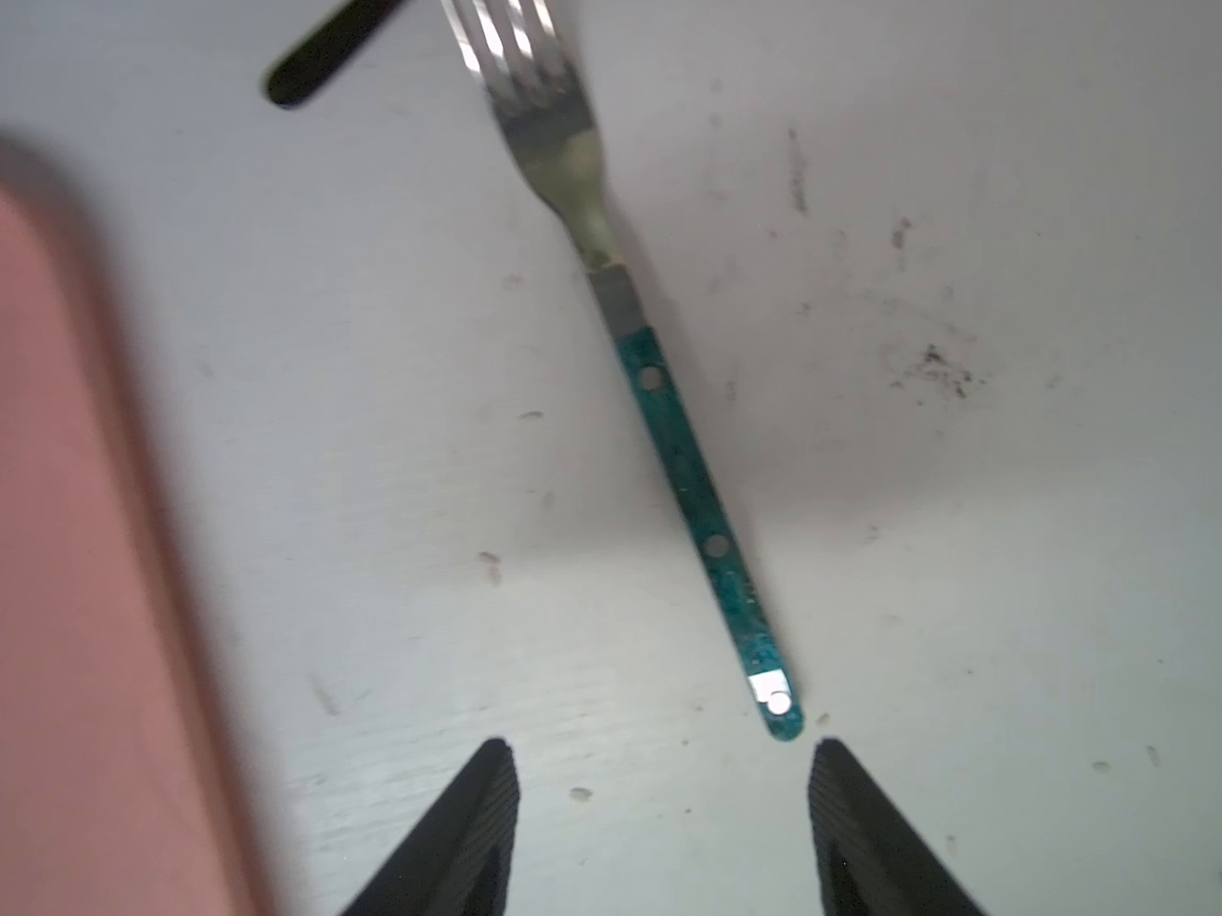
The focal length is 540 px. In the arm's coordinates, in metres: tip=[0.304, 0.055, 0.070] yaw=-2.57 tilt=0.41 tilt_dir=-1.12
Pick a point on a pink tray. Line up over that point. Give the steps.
Pink tray: pixel (61, 832)
Going straight down, the gripper lands at: (654, 635)
Error right in the image: about -0.164 m
Error up in the image: about -0.048 m
Image right, in the arm's axes = (cos(yaw), sin(yaw)) = (cos(-2.57), sin(-2.57)) = (-0.841, -0.541)
Image up, in the arm's axes = (-sin(yaw), cos(yaw)) = (0.541, -0.841)
Move = error right * image right + error up * image up = -0.164 * (-0.841, -0.541) + (-0.048) * (0.541, -0.841) = (0.112, 0.129) m
New position = tip + move = (0.304, 0.055) + (0.112, 0.129) = (0.416, 0.184) m
Length of the move = sqrt(0.112^2 + 0.129^2) = 0.171 m
Lined up before the move (within 0.02 m)? 0.171 >= 0.02, so no
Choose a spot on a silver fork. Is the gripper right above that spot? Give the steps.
Silver fork: pixel (511, 48)
Going straight down, the gripper lands at: (654, 635)
Error right in the image: about -0.039 m
Error up in the image: about 0.151 m
Image right, in the arm's axes = (cos(yaw), sin(yaw)) = (cos(-2.57), sin(-2.57)) = (-0.841, -0.541)
Image up, in the arm's axes = (-sin(yaw), cos(yaw)) = (0.541, -0.841)
Move = error right * image right + error up * image up = -0.039 * (-0.841, -0.541) + 0.151 * (0.541, -0.841) = (0.114, -0.106) m
New position = tip + move = (0.304, 0.055) + (0.114, -0.106) = (0.418, -0.051) m
Length of the move = sqrt(0.114^2 + (-0.106)^2) = 0.156 m
Lined up (within 0.02 m)? 0.156 >= 0.02, so no
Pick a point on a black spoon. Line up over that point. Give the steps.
Black spoon: pixel (324, 51)
Going straight down, the gripper lands at: (654, 635)
Error right in the image: about -0.087 m
Error up in the image: about 0.148 m
Image right, in the arm's axes = (cos(yaw), sin(yaw)) = (cos(-2.57), sin(-2.57)) = (-0.841, -0.541)
Image up, in the arm's axes = (-sin(yaw), cos(yaw)) = (0.541, -0.841)
Move = error right * image right + error up * image up = -0.087 * (-0.841, -0.541) + 0.148 * (0.541, -0.841) = (0.153, -0.077) m
New position = tip + move = (0.304, 0.055) + (0.153, -0.077) = (0.457, -0.022) m
Length of the move = sqrt(0.153^2 + (-0.077)^2) = 0.171 m
Lined up before the move (within 0.02 m)? 0.171 >= 0.02, so no
